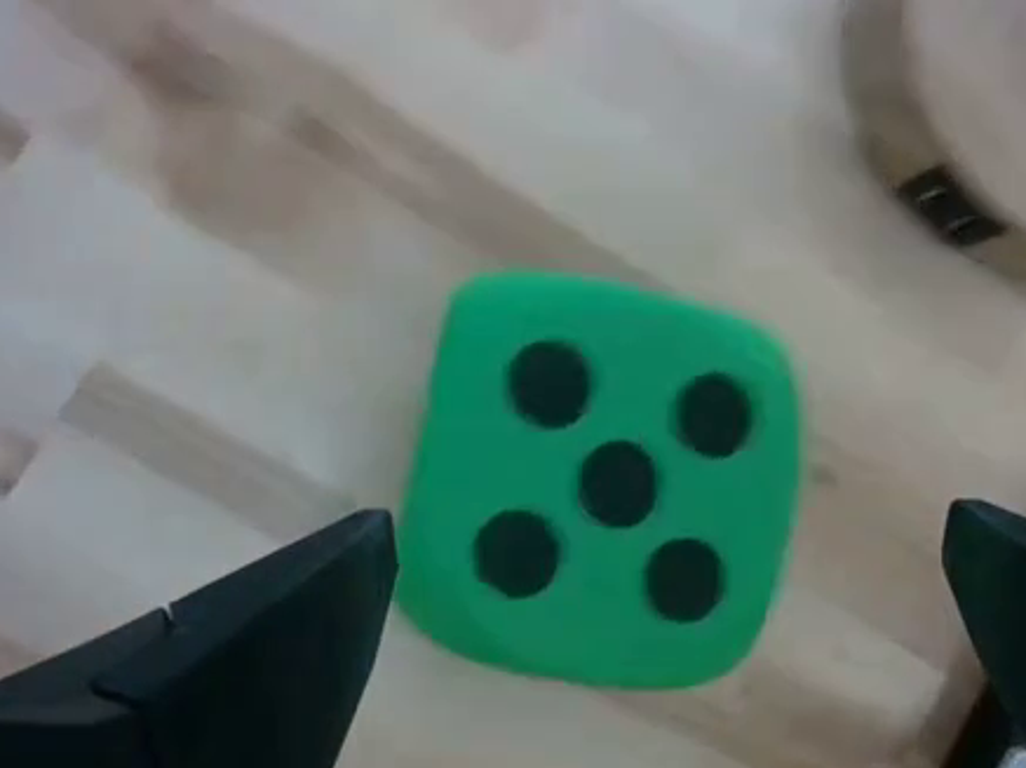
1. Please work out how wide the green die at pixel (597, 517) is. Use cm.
Best guess: 7.4 centimetres.
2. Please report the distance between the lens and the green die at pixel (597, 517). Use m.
The camera is 0.147 metres from the green die at pixel (597, 517).
